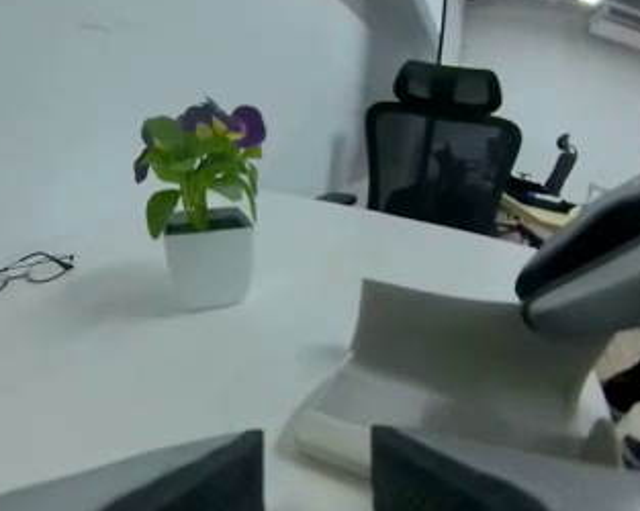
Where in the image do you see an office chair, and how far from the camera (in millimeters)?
[442, 152], 953 millimeters

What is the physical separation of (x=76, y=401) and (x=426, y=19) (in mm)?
2130

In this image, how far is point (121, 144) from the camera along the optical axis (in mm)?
390

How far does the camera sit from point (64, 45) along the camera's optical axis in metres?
0.274

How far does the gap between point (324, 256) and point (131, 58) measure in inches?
15.60

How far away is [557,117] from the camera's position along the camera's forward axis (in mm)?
3224

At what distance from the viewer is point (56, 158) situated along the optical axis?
309 millimetres

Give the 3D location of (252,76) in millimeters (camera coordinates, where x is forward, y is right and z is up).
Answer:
(604, -139, 383)

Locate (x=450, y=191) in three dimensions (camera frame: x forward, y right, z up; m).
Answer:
(0.964, 0.424, 0.213)

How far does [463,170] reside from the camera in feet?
3.085

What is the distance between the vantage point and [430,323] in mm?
176

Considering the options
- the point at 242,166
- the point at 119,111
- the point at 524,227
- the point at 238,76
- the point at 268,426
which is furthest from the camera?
the point at 524,227

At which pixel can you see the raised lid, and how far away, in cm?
[477, 323], 16.5 cm

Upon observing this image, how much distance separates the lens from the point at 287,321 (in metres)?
0.227

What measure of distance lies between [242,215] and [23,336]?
20.0 centimetres

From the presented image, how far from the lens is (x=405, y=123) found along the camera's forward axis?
95.7 cm

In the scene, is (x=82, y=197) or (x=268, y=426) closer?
(x=268, y=426)

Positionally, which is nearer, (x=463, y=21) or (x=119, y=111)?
(x=119, y=111)

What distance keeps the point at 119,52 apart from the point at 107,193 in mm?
202
